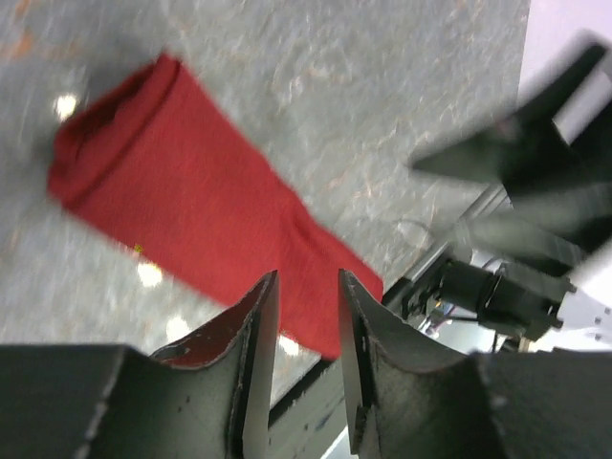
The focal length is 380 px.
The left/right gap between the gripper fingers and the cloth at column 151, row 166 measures 0.07m to the left.
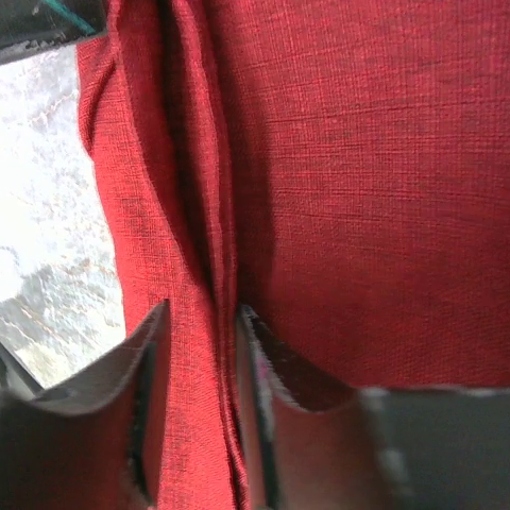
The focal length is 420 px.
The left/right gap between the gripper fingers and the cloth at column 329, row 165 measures 0.03m to the right.
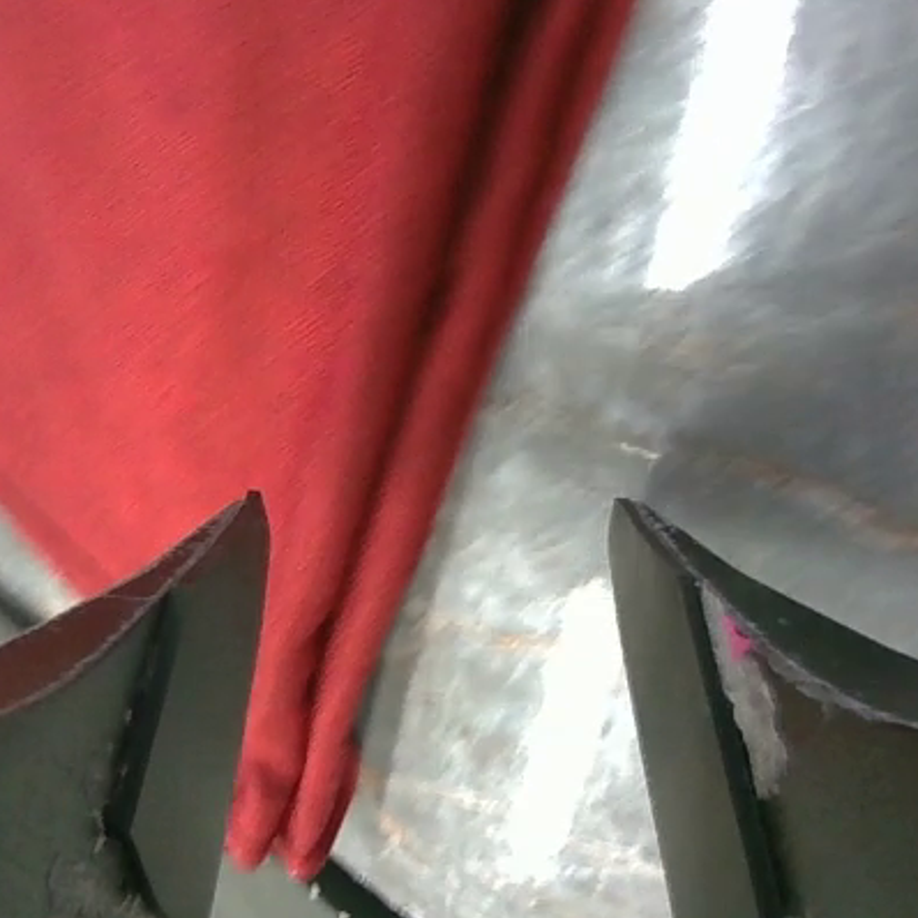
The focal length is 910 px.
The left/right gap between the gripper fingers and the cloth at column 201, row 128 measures 0.05m to the left.
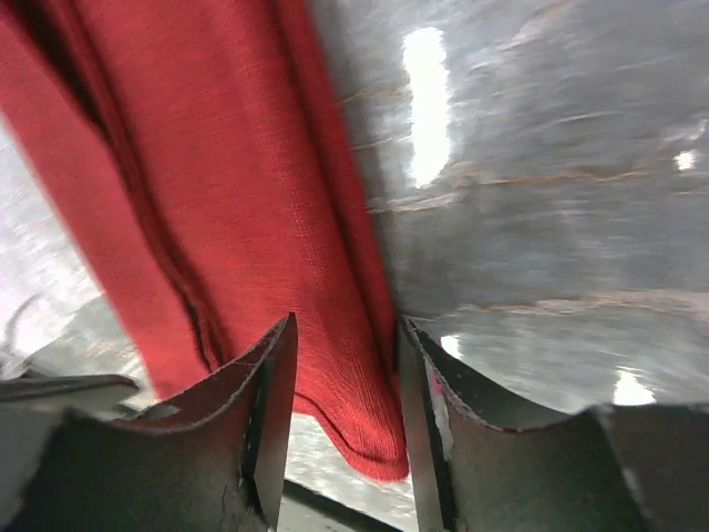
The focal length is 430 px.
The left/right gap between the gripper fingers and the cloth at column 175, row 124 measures 0.06m to the left.
